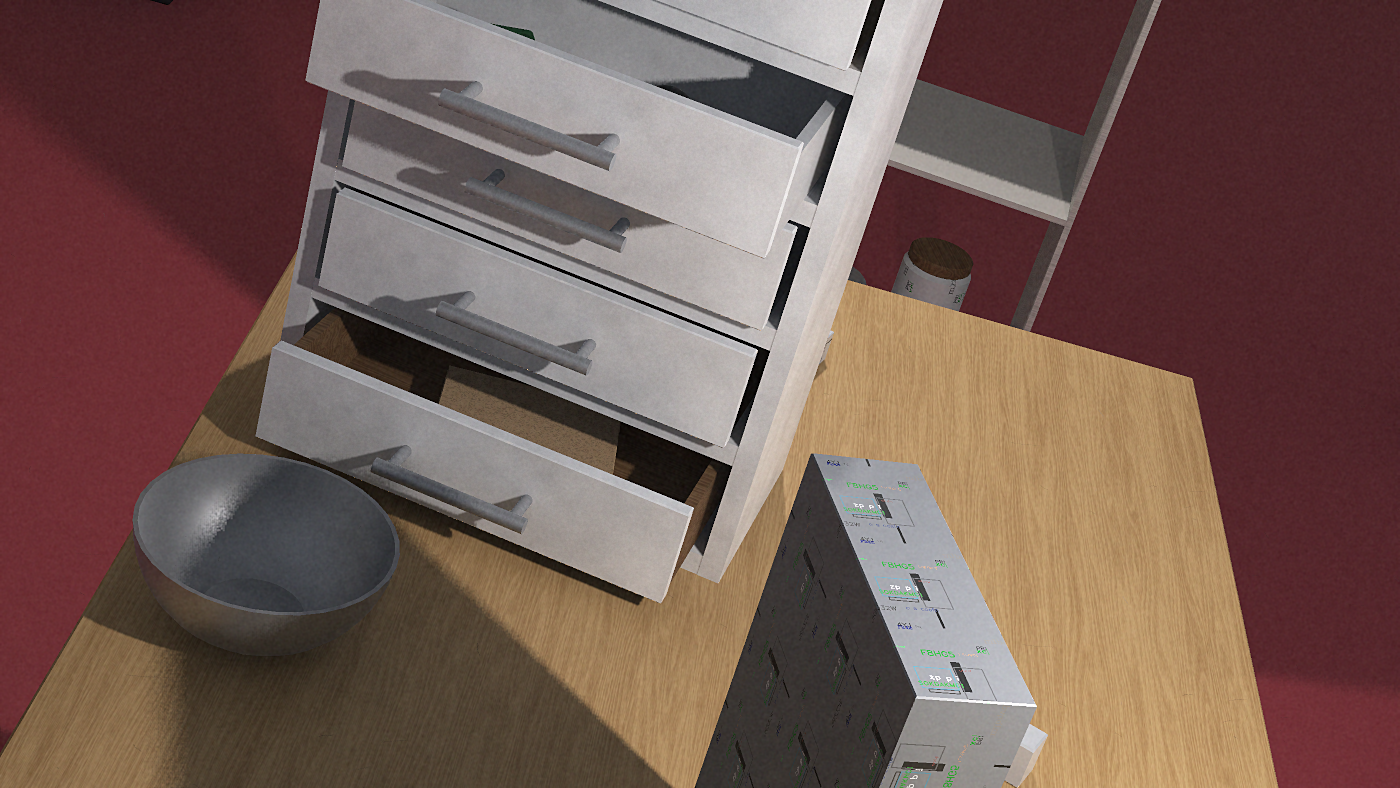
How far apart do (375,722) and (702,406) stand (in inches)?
12.22

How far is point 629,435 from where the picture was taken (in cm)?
161.8

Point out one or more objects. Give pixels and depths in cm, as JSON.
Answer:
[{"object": "bowl", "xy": [262, 551], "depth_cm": 139.9}]

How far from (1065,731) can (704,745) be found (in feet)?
0.896

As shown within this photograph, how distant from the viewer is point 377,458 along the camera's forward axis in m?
1.436

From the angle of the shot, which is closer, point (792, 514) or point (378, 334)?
point (792, 514)

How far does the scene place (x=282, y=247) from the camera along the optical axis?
9.966 ft

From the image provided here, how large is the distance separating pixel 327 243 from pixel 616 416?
231 millimetres

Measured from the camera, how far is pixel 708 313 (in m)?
1.434

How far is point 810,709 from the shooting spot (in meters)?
1.079

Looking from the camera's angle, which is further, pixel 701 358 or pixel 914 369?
pixel 914 369

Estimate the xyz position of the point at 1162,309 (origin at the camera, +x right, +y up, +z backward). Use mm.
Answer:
(779, 142, -3637)

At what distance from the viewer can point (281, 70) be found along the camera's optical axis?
11.551 ft

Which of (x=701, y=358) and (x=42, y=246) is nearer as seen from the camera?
(x=701, y=358)

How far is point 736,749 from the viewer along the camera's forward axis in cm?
117.5

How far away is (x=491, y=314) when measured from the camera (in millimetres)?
1470

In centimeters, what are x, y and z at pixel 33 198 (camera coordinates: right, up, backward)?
(-91.7, 26.9, -297.2)

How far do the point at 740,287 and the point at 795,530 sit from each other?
1.028 ft
